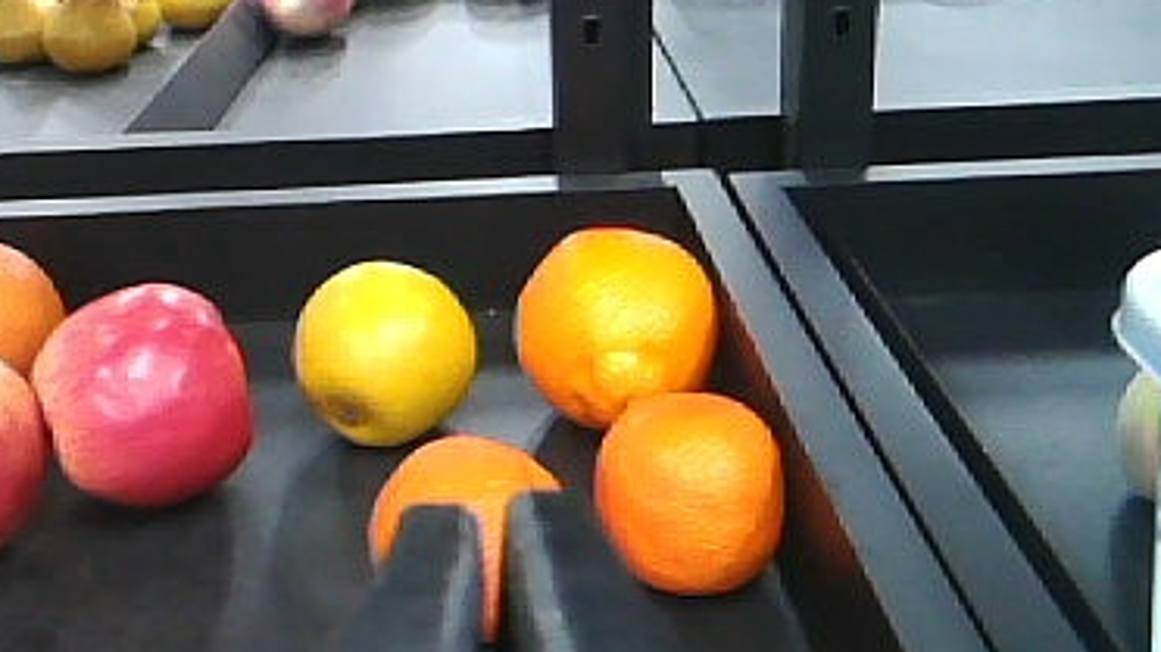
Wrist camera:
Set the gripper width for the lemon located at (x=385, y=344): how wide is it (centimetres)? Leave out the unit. 8.1
